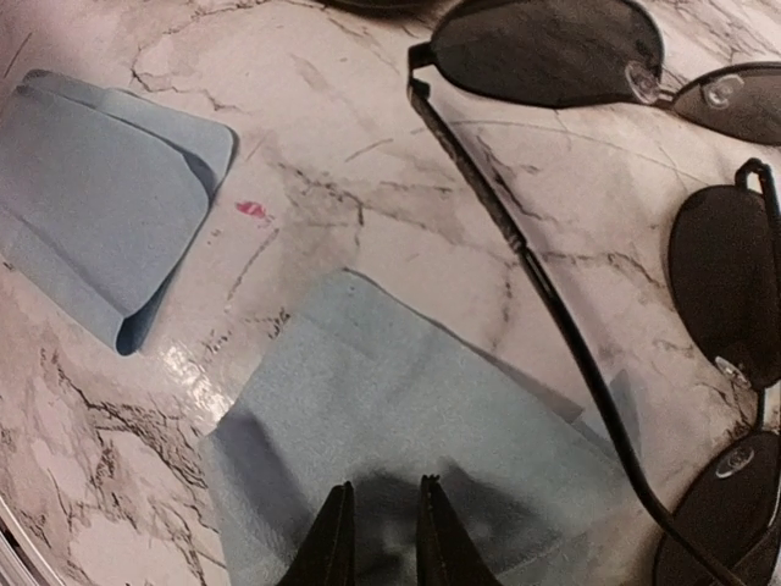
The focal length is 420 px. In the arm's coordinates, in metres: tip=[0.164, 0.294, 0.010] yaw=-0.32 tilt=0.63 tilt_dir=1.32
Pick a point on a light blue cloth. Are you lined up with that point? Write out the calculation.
Light blue cloth: pixel (415, 415)
Spot straight below the gripper: (385, 501)
Error right in the image ≈ 0.007 m
Error up in the image ≈ 0.022 m
Image right, in the arm's axes = (cos(yaw), sin(yaw)) = (cos(-0.32), sin(-0.32)) = (0.949, -0.315)
Image up, in the arm's axes = (-sin(yaw), cos(yaw)) = (0.315, 0.949)
Move = error right · image right + error up · image up = 0.007 · (0.949, -0.315) + 0.022 · (0.315, 0.949) = (0.014, 0.019) m
New position = tip + move = (0.164, 0.294) + (0.014, 0.019) = (0.178, 0.313) m
Distance to move = √(0.014² + 0.019²) = 0.024 m
Lined up (within 0.02 m)? 0.024 ≥ 0.02, so no
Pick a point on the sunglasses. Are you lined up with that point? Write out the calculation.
Sunglasses: pixel (574, 55)
Spot straight below the gripper: (385, 501)
Error right in the image ≈ 0.063 m
Error up in the image ≈ 0.130 m
Image right, in the arm's axes = (cos(yaw), sin(yaw)) = (cos(-0.32), sin(-0.32)) = (0.949, -0.315)
Image up, in the arm's axes = (-sin(yaw), cos(yaw)) = (0.315, 0.949)
Move = error right · image right + error up · image up = 0.063 · (0.949, -0.315) + 0.130 · (0.315, 0.949) = (0.101, 0.104) m
New position = tip + move = (0.164, 0.294) + (0.101, 0.104) = (0.265, 0.398) m
Distance to move = √(0.101² + 0.104²) = 0.145 m
Lined up (within 0.02 m)? 0.145 ≥ 0.02, so no
